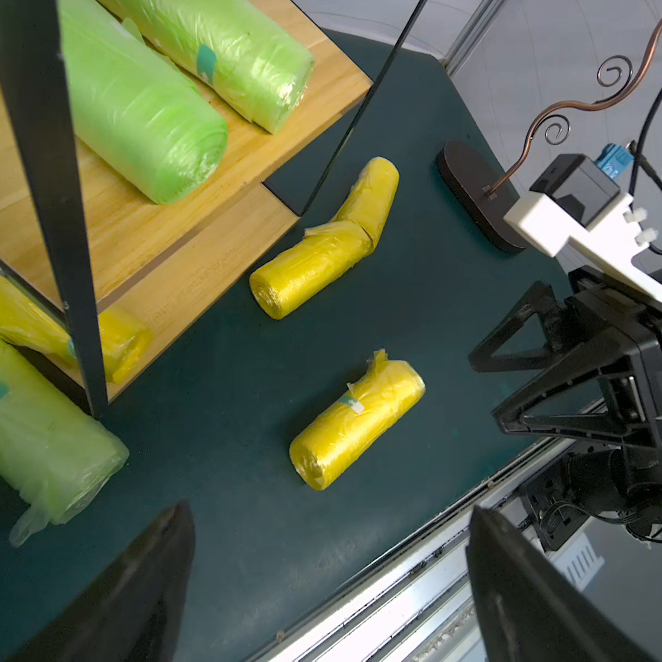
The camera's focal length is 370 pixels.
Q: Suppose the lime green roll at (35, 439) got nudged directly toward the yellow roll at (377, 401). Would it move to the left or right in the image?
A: Right
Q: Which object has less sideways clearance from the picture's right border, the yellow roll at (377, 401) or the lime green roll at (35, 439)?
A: The yellow roll
